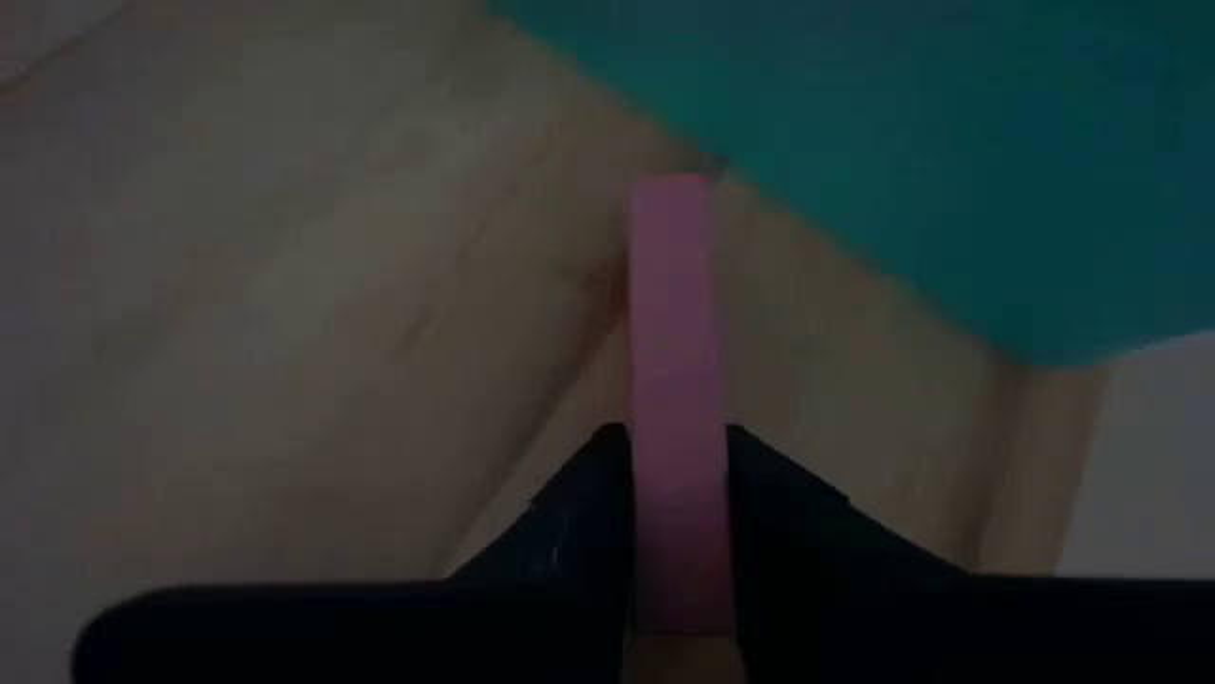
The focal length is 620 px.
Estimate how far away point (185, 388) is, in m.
0.110
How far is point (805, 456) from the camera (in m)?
0.115
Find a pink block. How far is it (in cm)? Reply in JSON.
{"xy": [686, 586], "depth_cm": 8.5}
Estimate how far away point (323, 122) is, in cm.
13.6
